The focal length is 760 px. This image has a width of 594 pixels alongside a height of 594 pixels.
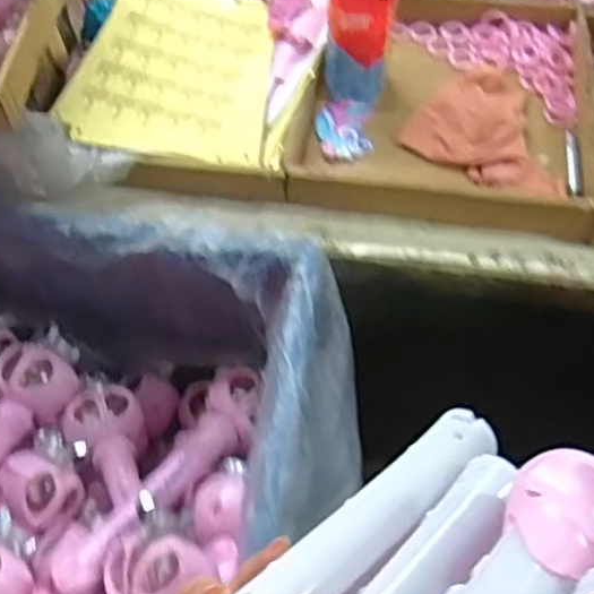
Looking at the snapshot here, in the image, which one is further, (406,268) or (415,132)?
(415,132)

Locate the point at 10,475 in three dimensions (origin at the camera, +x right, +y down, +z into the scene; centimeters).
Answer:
(-31.6, 19.7, 84.5)

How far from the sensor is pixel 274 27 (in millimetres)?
983

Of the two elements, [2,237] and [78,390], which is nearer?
[2,237]

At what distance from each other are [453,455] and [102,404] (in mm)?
638

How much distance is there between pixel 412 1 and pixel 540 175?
1.134 feet

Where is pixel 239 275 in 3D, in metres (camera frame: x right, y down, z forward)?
(-0.061, -0.023, 0.809)

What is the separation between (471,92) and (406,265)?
0.27 m

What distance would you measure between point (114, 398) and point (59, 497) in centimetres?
13.6

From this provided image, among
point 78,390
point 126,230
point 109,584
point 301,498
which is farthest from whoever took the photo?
point 78,390

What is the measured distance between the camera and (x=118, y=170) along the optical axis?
84.1cm

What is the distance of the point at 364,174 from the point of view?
88.7 cm

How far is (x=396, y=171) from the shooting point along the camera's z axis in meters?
0.89

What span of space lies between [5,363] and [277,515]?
430mm

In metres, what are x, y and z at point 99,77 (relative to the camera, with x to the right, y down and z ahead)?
(-0.237, -0.263, 0.899)

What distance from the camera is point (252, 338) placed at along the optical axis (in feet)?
3.13

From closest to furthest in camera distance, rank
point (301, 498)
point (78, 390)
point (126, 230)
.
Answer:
1. point (301, 498)
2. point (126, 230)
3. point (78, 390)

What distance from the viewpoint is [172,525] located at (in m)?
0.75

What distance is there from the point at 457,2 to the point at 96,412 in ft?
2.38

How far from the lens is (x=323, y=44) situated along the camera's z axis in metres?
0.94

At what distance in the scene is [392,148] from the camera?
3.008ft

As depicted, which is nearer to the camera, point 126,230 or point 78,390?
point 126,230

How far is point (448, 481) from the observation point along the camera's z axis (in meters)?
0.37
